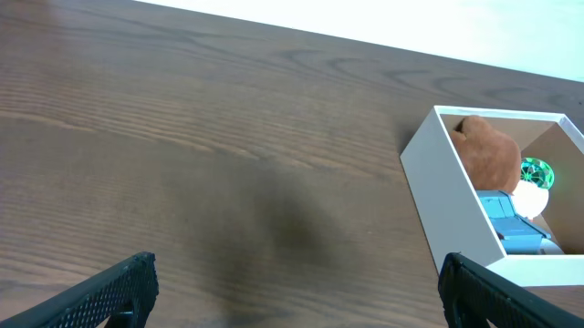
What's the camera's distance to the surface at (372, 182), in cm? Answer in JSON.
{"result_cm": 40.0}

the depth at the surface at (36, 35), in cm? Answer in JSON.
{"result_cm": 49.2}

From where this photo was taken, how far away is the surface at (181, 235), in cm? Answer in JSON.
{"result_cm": 32.3}

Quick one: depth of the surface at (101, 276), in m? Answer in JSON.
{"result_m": 0.077}

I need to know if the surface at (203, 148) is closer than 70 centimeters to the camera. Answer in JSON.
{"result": true}

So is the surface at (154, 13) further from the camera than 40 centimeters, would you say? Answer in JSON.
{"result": true}

